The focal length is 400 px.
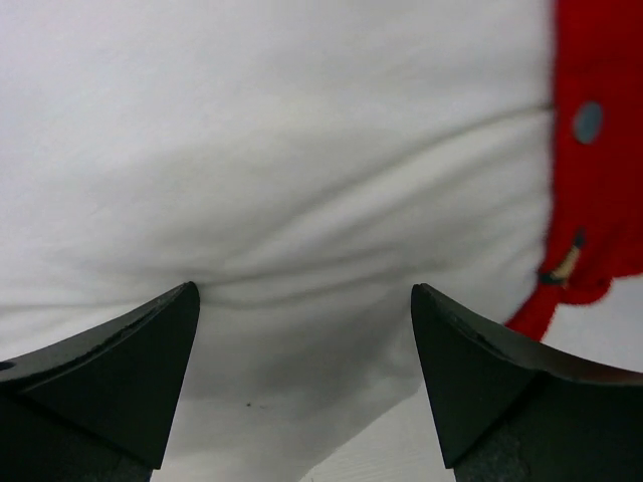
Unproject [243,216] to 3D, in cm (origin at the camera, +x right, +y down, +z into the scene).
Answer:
(-2.6, -1.0, 13.7)

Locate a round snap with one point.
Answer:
[589,121]

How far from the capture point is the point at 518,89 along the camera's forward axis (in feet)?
0.466

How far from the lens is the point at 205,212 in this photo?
0.134 meters

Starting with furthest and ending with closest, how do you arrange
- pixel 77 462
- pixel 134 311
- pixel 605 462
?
pixel 134 311, pixel 77 462, pixel 605 462

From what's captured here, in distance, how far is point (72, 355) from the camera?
0.267 ft

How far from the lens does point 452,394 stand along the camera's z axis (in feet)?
0.345

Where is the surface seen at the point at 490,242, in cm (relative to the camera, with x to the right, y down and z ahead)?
(7.1, -0.1, 16.4)

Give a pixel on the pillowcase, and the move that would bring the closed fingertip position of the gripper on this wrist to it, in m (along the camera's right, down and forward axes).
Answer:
(599, 151), offset (0.115, -0.054, 0.004)

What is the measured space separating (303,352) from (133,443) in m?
0.082

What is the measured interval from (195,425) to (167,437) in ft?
0.193

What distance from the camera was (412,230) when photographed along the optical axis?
152 millimetres

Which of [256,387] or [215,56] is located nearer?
[215,56]

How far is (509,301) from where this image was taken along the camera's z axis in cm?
17.9

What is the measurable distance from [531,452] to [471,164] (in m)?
0.106

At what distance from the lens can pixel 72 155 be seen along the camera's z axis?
0.123 m

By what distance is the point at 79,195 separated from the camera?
0.416ft

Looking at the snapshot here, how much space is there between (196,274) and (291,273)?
35 millimetres
